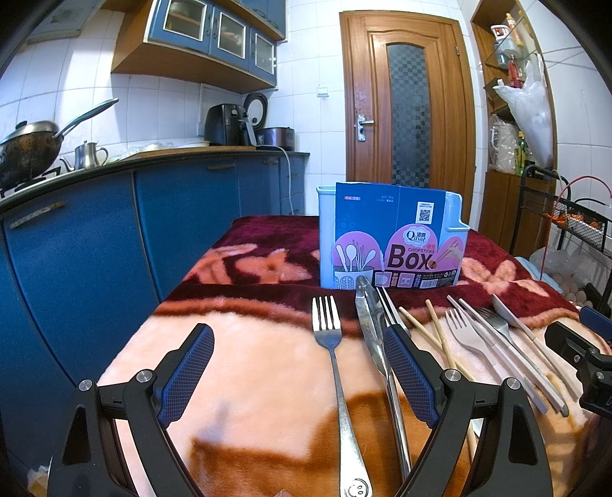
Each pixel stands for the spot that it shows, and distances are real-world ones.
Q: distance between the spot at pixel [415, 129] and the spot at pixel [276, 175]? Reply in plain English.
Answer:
It's about 925mm.
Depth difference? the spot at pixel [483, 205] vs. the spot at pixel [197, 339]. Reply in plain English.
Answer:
990mm farther.
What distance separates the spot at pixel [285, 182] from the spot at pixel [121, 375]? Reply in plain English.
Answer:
Just about 1300mm.
